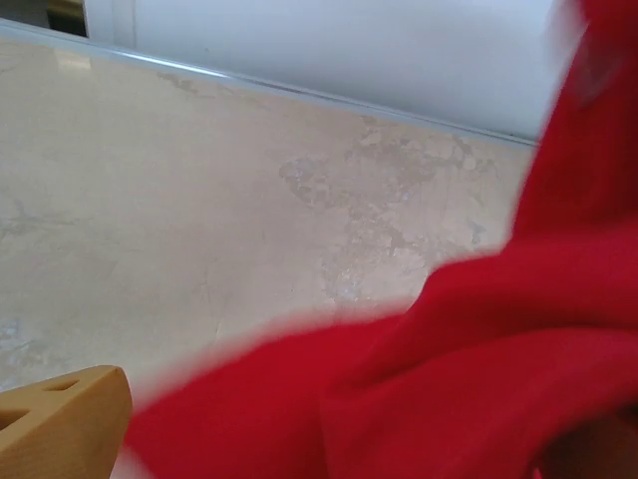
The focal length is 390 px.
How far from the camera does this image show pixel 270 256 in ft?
1.344

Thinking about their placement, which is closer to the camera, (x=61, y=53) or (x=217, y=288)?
(x=217, y=288)

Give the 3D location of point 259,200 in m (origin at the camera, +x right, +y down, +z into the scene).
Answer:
(-0.063, -0.042, 0.445)

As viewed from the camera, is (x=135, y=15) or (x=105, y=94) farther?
(x=135, y=15)

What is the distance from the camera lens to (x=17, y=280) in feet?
1.034

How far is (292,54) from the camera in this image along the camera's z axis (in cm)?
61.6

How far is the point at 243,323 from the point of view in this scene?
1.185 feet

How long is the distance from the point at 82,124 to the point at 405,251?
0.395m

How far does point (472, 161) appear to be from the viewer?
63.7 centimetres

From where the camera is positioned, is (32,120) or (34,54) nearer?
(32,120)

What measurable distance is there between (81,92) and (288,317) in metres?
0.351

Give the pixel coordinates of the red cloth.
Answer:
[478,379]

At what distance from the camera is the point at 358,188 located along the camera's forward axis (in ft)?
1.676

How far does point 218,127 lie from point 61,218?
0.210 meters

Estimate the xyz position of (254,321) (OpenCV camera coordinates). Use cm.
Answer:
(-5.7, 8.0, 36.6)

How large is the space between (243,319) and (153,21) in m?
0.464

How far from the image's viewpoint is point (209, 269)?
14.89 inches

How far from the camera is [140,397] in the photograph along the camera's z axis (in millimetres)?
301
